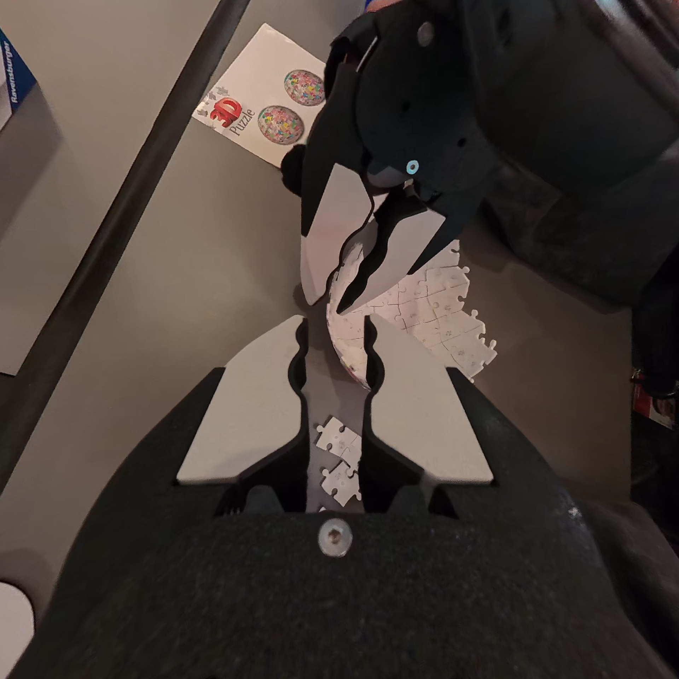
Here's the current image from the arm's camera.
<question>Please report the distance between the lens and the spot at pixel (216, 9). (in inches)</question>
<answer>Seen from the camera, the spot at pixel (216, 9) lies at a depth of 11.4 inches.</answer>
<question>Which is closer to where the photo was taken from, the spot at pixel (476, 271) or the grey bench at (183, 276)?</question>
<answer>Out of the spot at pixel (476, 271) and the grey bench at (183, 276), closest to the camera is the grey bench at (183, 276).</answer>
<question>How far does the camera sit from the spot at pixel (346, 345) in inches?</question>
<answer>From the viewpoint of this photo, the spot at pixel (346, 345) is 9.7 inches away.</answer>
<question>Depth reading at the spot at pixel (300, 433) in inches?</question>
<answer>Relative to the camera, the spot at pixel (300, 433) sits at a depth of 2.8 inches.</answer>
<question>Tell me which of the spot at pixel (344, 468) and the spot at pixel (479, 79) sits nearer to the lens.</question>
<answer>Between the spot at pixel (479, 79) and the spot at pixel (344, 468), the nearer to the camera turns out to be the spot at pixel (479, 79).</answer>
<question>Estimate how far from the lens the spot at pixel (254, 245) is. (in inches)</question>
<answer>From the viewpoint of this photo, the spot at pixel (254, 245) is 10.2 inches away.</answer>
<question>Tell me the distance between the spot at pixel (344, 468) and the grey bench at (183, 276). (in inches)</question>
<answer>Straight-line distance, the spot at pixel (344, 468) to the grey bench at (183, 276): 8.4 inches.</answer>
